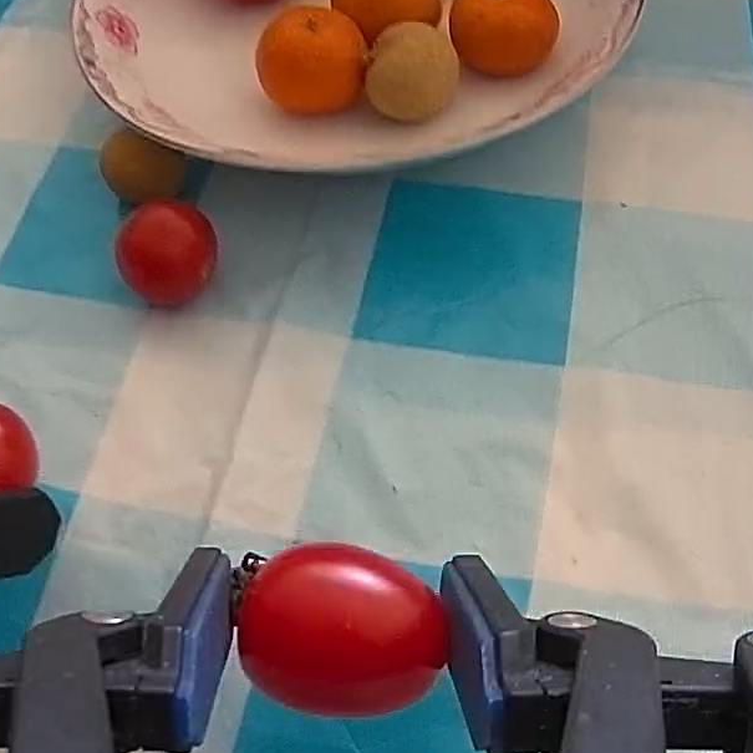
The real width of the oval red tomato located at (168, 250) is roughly 2.8 cm.
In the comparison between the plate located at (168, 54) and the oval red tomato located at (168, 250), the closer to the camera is the oval red tomato.
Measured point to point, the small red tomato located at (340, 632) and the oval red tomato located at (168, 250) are 13.8 cm apart.
